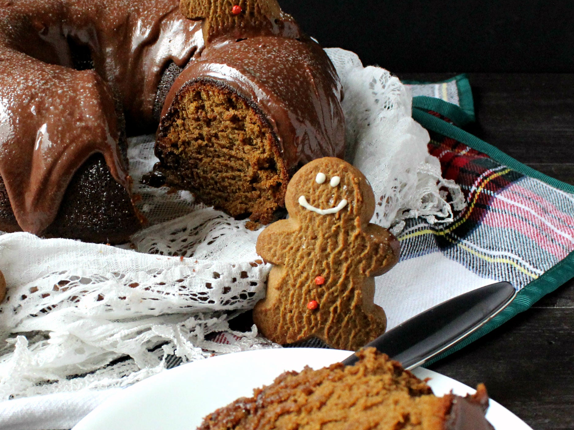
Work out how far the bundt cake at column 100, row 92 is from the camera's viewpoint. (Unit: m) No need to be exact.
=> 0.63
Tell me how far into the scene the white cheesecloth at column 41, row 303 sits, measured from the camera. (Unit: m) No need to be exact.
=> 0.59
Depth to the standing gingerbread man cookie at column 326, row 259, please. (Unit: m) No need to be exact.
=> 0.58
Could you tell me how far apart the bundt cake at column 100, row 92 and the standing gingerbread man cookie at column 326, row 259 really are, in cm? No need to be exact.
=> 13
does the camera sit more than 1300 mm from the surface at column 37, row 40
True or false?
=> False.
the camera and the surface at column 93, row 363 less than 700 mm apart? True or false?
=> True.
